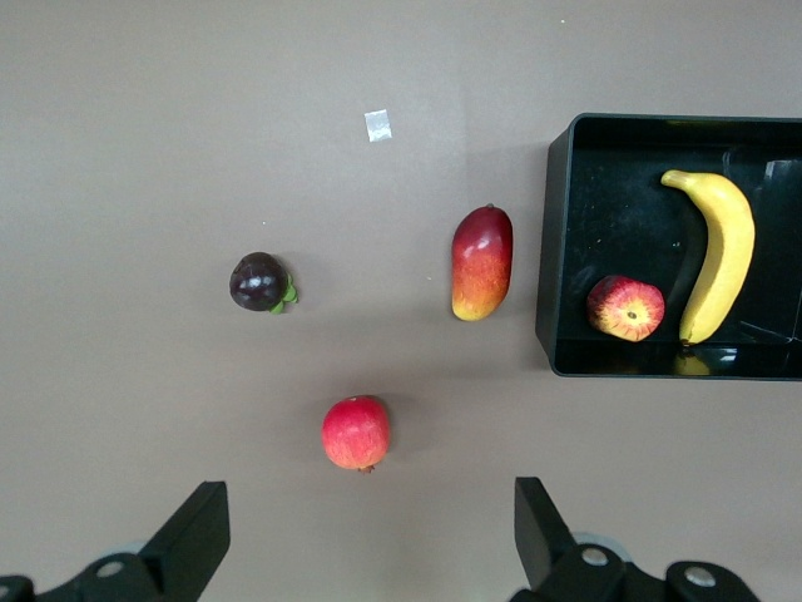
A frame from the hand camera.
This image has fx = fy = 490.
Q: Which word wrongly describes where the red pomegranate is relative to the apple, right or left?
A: Right
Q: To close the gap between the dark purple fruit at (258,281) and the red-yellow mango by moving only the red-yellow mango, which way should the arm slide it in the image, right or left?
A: Left
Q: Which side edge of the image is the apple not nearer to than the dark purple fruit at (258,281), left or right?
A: Left
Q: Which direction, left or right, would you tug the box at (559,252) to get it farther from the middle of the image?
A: Right
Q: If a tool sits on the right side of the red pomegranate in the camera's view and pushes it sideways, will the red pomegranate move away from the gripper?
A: Yes
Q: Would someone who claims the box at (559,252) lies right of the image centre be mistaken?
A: No
